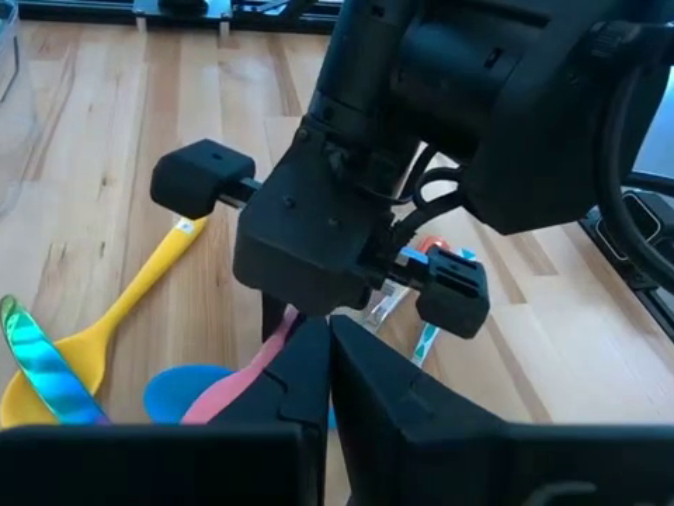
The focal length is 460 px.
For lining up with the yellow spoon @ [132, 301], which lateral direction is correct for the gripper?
left

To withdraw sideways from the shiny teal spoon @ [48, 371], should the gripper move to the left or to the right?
right

